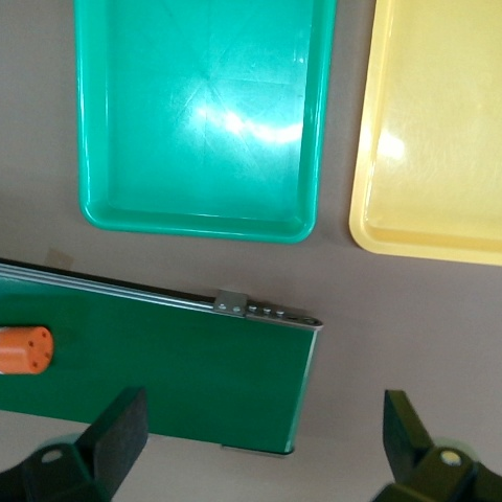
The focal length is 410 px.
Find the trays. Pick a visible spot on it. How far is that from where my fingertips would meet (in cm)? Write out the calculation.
Where the fingertips would meet: pixel (268, 400), depth: about 16.4 cm
Trays: pixel (204, 110), depth: about 43.3 cm
Ahead = object depth - fingertip depth = 43.3 - 16.4 = 26.9 cm
Right of the fingertips: about -8.7 cm
Down from the fingertips: about -21.3 cm
Total distance = sqrt(ahead^2 + right^2 + down^2) = sqrt(26.9^2 + (-8.7)^2 + (-21.3)^2) = 35.4 cm
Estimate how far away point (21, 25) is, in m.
0.41
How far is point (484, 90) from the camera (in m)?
0.43
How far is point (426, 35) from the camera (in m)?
0.42
